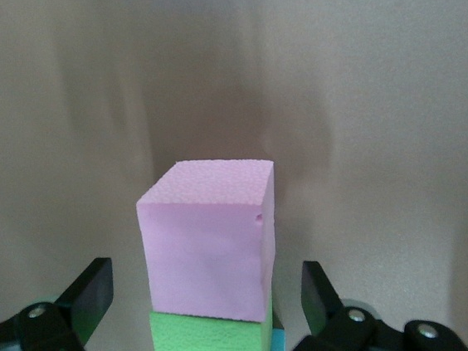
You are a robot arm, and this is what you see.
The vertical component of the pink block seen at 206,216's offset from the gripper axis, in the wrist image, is 3.7 cm up.
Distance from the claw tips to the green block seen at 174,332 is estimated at 3.5 cm.
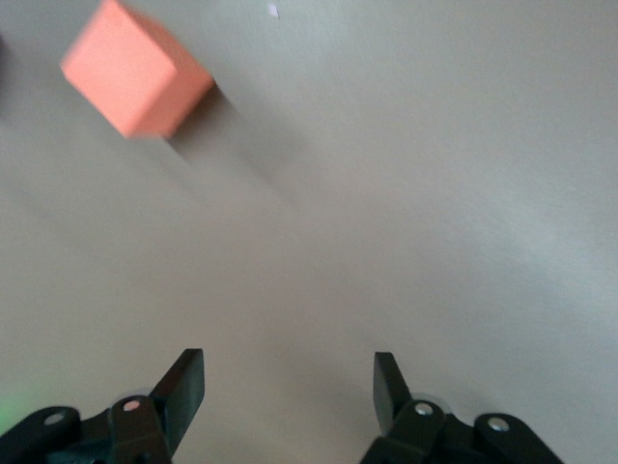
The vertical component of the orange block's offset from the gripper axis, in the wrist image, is 16.8 cm up.
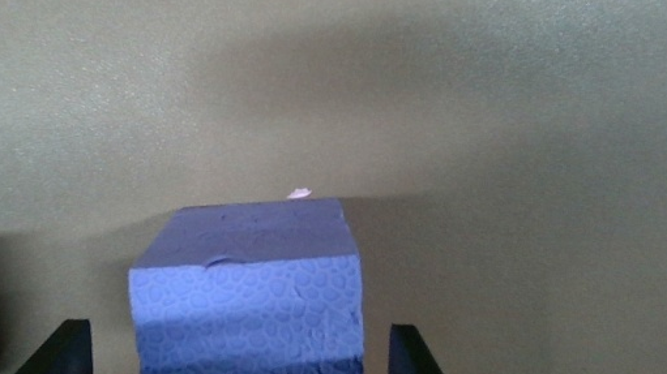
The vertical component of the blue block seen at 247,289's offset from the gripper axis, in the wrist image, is 3.3 cm up.
